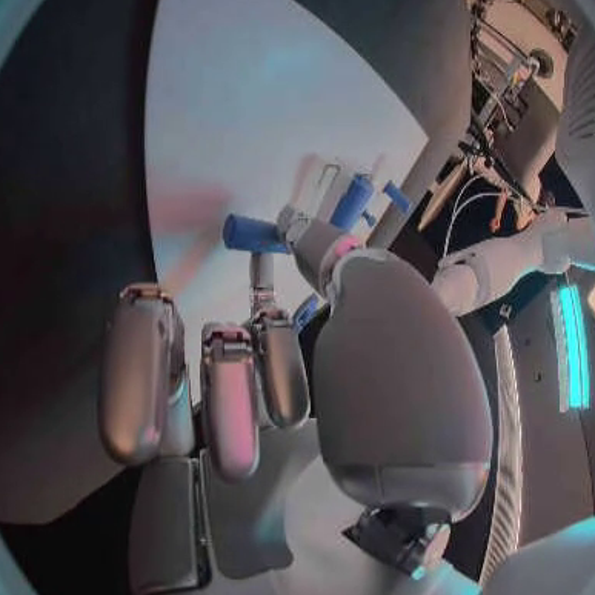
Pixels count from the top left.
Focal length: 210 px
(1) distance camera the spot at 239,280
Measure in mm.
Solution: 178 mm.
(2) Please estimate how far the spot at 225,291 lies from the spot at 415,168. Measure in mm.
Solution: 383 mm.
(3) Depth comparison between the spot at 332,142 and the spot at 122,243: which is farther?
Solution: The spot at 332,142.
(4) in the picture how much farther away the spot at 415,168 is than the spot at 225,291
Measure in mm.
Solution: 158 mm.
(5) What's the camera depth reading for the spot at 249,162 (mm)?
Solution: 109 mm.
(6) Depth reading at the spot at 331,109 (mm)?
Solution: 120 mm.
